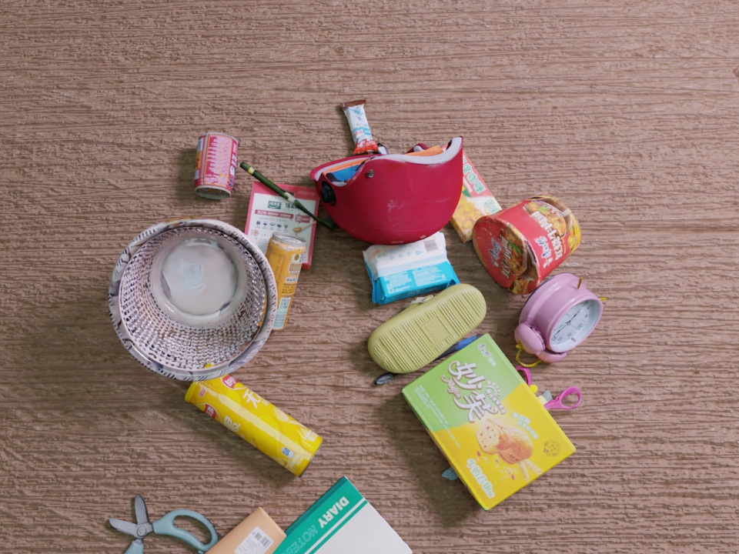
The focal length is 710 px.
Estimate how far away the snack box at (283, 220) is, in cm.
114.5
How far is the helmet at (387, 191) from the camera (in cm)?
106.9
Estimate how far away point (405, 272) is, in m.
1.081
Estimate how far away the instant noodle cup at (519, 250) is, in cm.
108.7
